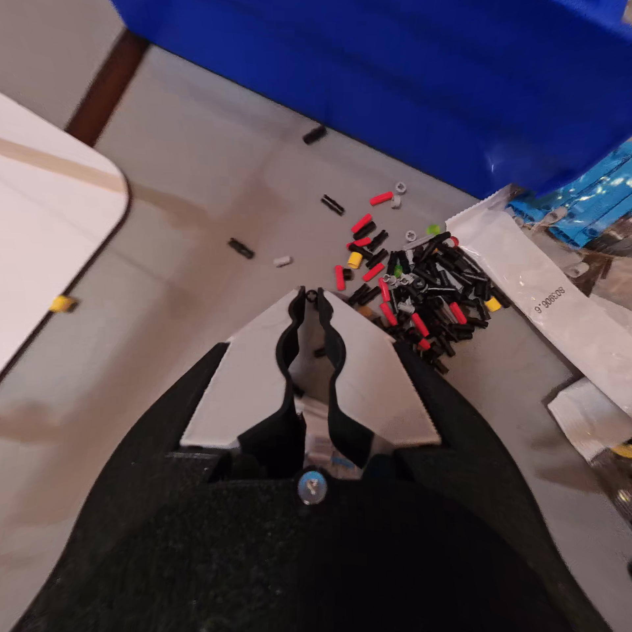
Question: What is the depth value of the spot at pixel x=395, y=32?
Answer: About 0.113 m from the camera.

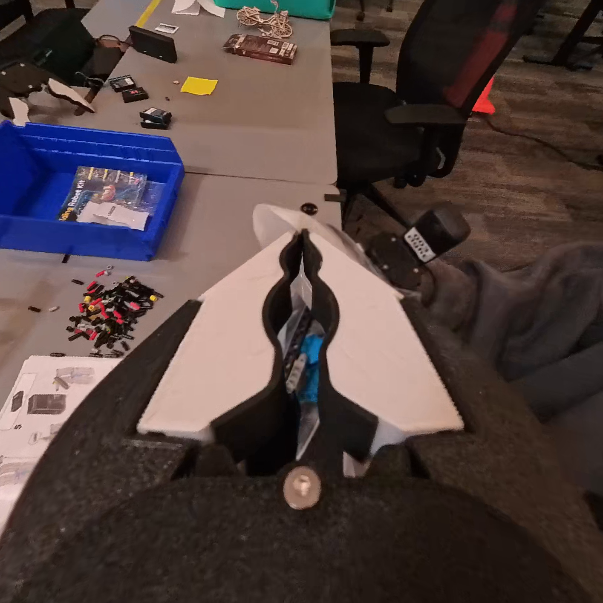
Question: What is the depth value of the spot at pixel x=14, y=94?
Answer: About 0.646 m from the camera.

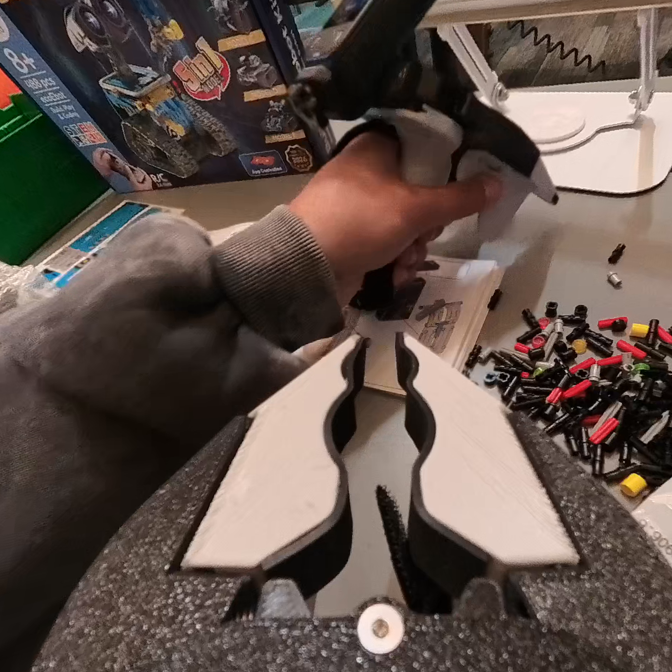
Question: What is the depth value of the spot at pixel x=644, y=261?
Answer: About 0.245 m from the camera.

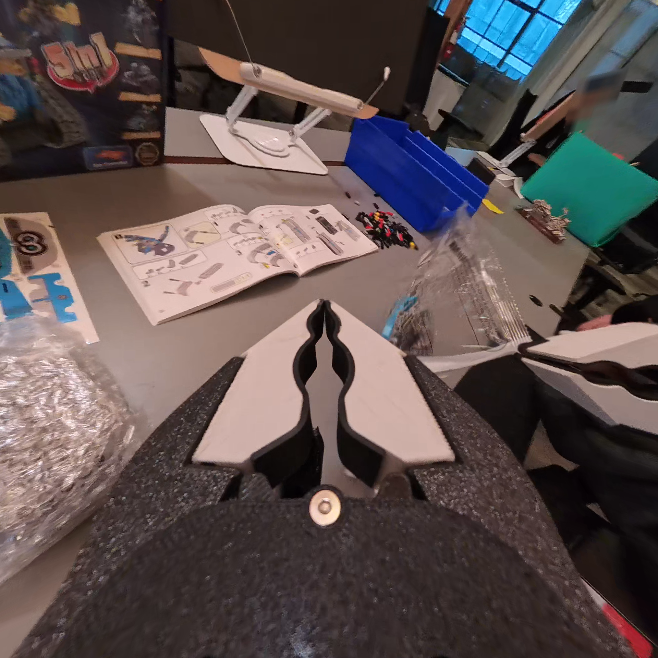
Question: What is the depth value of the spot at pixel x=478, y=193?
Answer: About 0.660 m from the camera.

